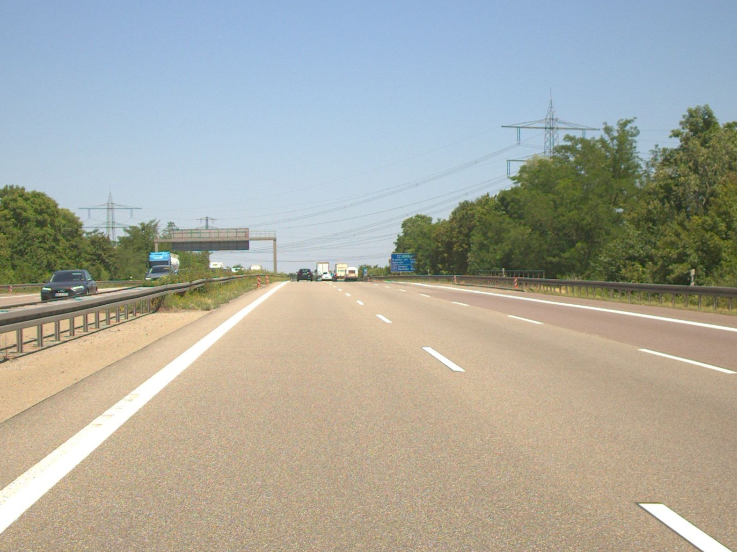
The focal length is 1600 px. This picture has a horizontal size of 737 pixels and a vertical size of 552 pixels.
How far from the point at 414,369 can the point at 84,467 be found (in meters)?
10.9

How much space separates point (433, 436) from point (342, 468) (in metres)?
2.25

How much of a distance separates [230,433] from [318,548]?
5.58 m

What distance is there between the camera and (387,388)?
1874cm

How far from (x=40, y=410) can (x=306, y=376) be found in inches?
205

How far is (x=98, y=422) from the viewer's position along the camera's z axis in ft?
48.7

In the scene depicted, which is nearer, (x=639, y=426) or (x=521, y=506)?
(x=521, y=506)

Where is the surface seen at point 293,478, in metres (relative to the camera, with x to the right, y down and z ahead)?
(-0.52, 1.40, 11.12)

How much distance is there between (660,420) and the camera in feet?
51.2

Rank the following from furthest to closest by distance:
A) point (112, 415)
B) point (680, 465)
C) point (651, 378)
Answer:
1. point (651, 378)
2. point (112, 415)
3. point (680, 465)

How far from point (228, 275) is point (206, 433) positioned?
59.8 metres

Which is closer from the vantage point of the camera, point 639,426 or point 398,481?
point 398,481

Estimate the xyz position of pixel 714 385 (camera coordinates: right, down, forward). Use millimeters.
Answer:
(4319, 1364, 20122)

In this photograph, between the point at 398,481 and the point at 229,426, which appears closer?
the point at 398,481

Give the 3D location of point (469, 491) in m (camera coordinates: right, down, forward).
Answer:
(0.67, 1.41, 10.56)

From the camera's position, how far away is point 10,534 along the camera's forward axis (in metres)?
8.80

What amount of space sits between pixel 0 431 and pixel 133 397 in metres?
3.44

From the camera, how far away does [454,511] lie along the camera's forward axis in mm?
9738

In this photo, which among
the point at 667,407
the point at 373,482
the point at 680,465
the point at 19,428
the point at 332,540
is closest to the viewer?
the point at 332,540

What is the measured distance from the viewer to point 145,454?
12.4 m

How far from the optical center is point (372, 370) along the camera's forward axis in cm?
2170

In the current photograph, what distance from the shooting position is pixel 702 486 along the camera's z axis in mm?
11002

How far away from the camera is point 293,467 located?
38.5ft
